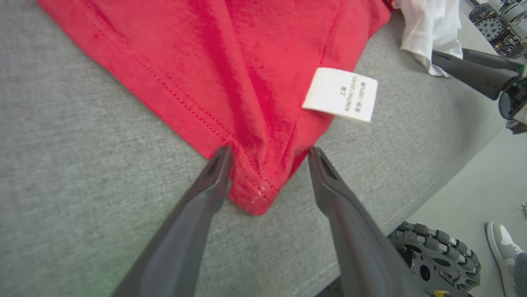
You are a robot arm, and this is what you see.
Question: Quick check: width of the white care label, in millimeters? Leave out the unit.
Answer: 31

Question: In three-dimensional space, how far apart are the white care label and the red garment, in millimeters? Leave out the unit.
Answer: 54

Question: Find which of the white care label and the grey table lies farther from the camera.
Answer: white care label

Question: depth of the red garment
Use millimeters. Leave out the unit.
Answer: 97

